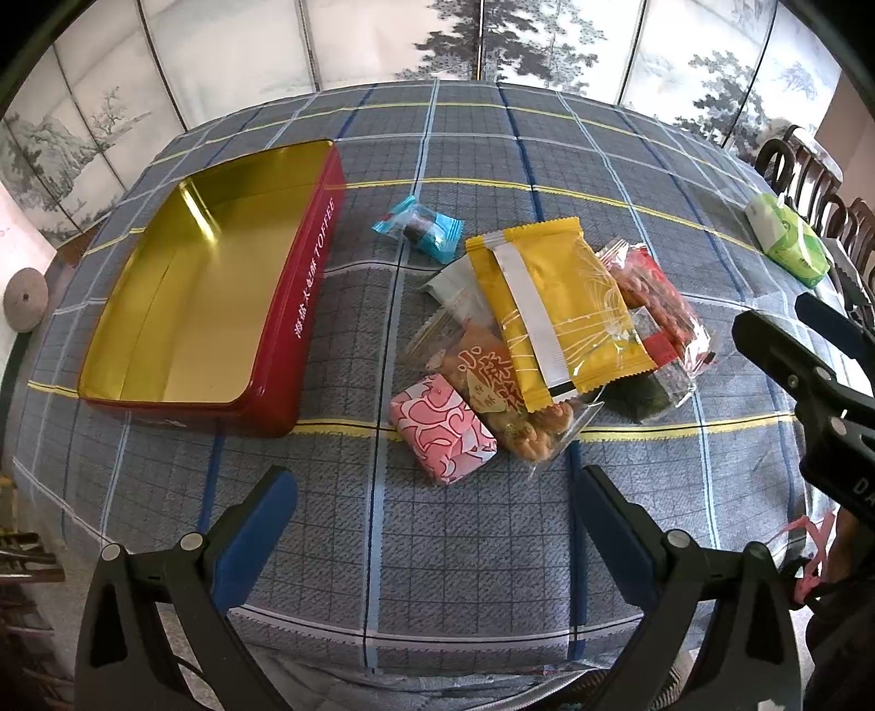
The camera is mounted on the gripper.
Of the long yellow foil pouch at (560,312) and the pink candy at (451,443), the smaller one in real life is the pink candy.
Measured along the camera's axes, the move that sends the pink candy at (451,443) to where the long yellow foil pouch at (560,312) is comes to 5 cm right, 6 cm up and 0 cm forward.
